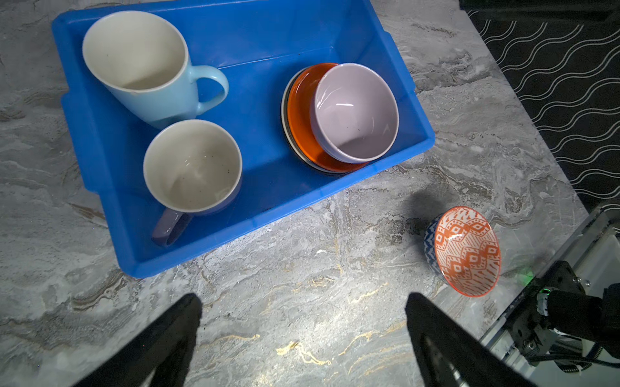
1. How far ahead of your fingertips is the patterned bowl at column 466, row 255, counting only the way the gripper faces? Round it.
20 cm
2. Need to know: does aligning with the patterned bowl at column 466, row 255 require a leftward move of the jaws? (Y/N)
N
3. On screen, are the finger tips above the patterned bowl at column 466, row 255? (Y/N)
N
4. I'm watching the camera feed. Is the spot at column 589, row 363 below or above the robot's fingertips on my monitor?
below
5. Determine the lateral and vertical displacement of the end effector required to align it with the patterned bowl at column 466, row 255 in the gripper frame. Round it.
right by 27 cm, down by 17 cm
